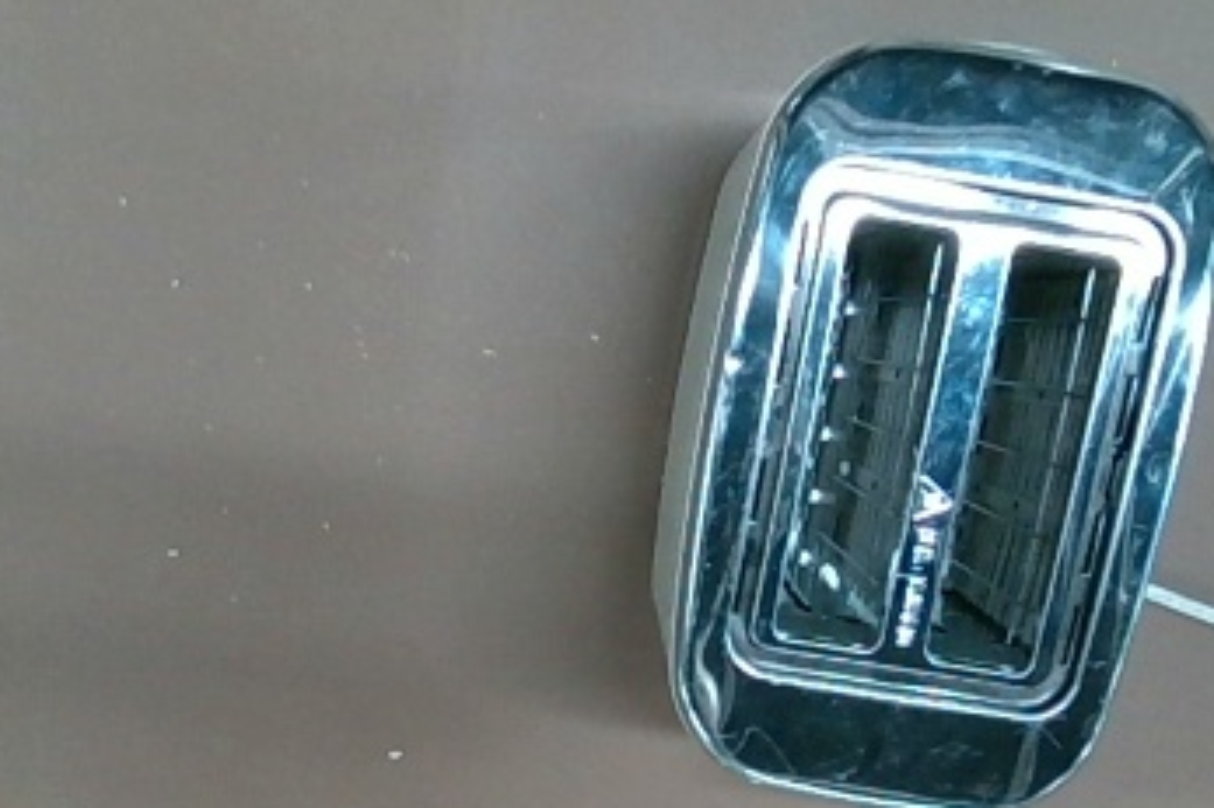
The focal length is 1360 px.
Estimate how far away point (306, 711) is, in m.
0.643
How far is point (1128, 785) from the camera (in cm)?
64.3
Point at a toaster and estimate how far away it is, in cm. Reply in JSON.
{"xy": [949, 533], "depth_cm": 44.0}
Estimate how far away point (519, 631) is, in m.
0.633
